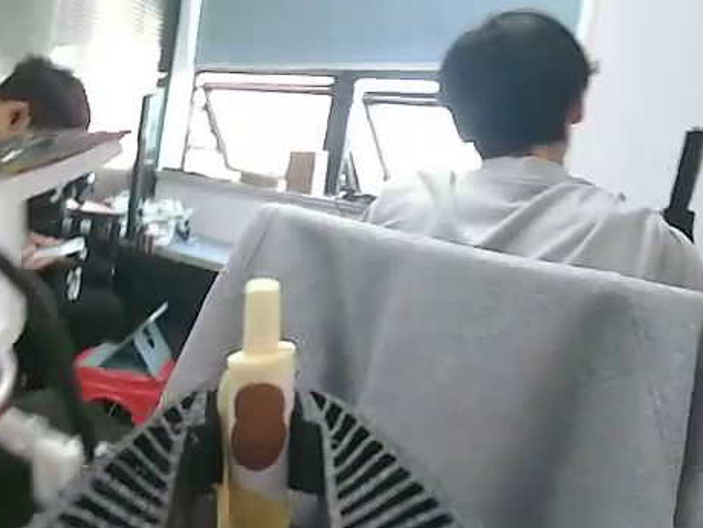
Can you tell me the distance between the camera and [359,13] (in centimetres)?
258.5

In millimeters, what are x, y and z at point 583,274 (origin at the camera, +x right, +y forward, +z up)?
(185, 577, -9)

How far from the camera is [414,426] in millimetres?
620

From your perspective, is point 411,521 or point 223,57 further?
point 223,57

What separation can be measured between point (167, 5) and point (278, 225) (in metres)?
2.617

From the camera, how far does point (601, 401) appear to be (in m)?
0.565

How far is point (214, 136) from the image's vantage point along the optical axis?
9.323 ft

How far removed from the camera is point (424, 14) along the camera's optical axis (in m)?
2.463

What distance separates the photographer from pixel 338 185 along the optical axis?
2.541 meters

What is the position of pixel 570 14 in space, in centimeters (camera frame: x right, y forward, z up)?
(66.3, 221.3, 75.8)

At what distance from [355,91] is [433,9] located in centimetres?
37.4

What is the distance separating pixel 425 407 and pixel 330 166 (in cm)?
202.9

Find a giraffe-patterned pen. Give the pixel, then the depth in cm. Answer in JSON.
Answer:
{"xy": [259, 369], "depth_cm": 12.0}

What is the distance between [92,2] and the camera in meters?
3.007

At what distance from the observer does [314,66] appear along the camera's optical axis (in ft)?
8.744

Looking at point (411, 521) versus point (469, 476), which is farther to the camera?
point (469, 476)

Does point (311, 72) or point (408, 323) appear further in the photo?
point (311, 72)

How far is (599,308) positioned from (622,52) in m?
1.740
